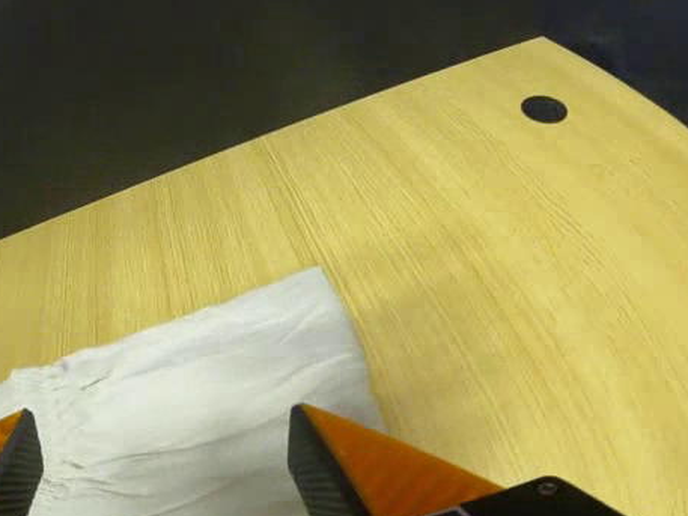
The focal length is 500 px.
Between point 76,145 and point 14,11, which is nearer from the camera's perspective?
point 14,11

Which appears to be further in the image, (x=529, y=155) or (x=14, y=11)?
(x=529, y=155)

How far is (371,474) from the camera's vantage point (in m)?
0.115

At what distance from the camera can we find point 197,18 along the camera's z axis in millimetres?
371

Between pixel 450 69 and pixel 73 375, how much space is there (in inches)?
22.37

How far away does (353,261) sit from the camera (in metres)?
0.428

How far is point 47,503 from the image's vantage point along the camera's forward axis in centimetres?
27.6

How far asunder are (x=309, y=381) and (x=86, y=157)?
37.1cm

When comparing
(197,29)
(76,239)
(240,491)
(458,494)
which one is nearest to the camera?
(458,494)

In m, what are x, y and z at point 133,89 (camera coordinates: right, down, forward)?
(-0.198, -0.190, 0.412)

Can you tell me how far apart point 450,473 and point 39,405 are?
362 millimetres

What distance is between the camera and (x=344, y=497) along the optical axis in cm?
10.6

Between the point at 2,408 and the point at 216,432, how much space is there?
221 millimetres

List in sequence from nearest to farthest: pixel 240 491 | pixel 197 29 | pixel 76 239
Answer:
pixel 240 491
pixel 197 29
pixel 76 239

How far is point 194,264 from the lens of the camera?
45.5 centimetres

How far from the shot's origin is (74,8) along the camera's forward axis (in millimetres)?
308

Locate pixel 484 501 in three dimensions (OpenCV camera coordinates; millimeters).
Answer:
(38, 60, 93)

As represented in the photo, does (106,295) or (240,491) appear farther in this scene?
(106,295)

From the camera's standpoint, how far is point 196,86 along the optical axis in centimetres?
44.2

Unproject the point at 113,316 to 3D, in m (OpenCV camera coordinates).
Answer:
(-0.220, 0.069, 0.428)

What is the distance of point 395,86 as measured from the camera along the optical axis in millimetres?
560

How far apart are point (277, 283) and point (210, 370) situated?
0.354 feet

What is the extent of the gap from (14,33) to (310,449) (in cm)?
42.5
